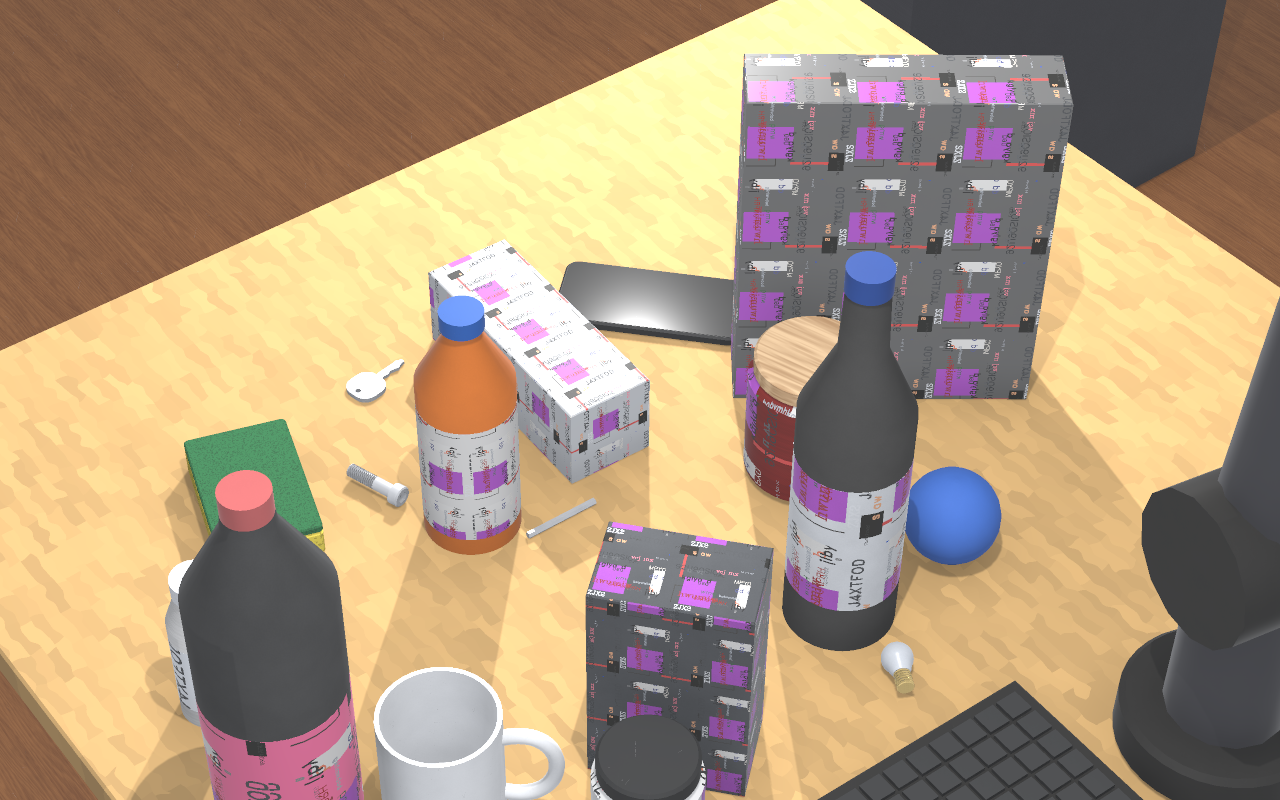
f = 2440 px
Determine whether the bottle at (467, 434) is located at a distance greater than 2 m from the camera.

no

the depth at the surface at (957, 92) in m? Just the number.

1.62

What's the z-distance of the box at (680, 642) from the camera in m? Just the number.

1.44

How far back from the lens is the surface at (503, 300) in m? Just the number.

1.77

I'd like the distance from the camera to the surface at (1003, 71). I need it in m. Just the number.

1.63

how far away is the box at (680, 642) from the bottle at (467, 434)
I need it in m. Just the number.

0.24

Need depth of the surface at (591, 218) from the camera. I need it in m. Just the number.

1.94

